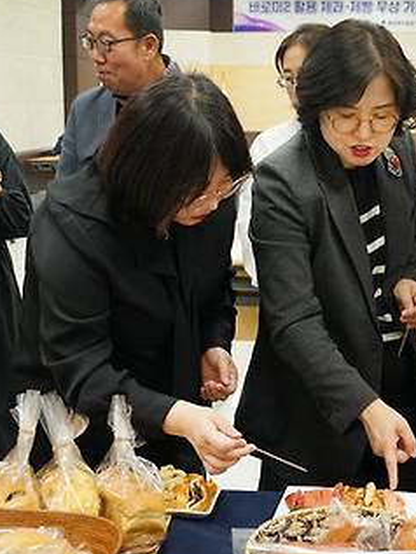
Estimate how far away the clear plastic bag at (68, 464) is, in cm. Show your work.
Edges: (49, 392), (72, 513)
Physical span ≈ 18.6 cm
Span in the image = √((72 - 49)² + (513 - 392)²) = 123 px
Focal length ≈ 950 px
Distance = focal length · physical span / span in the image = 950 · 18.6 / 123 = 143.7 cm
